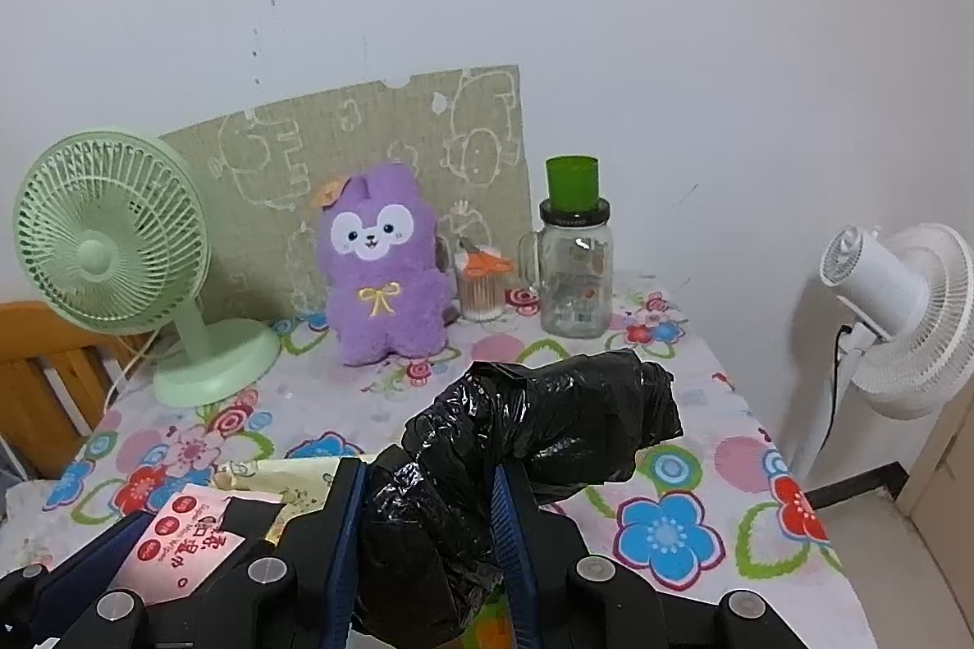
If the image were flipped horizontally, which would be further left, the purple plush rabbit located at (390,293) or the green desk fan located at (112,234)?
The purple plush rabbit
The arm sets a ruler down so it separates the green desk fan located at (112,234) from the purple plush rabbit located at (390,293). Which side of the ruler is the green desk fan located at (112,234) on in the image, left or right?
Left
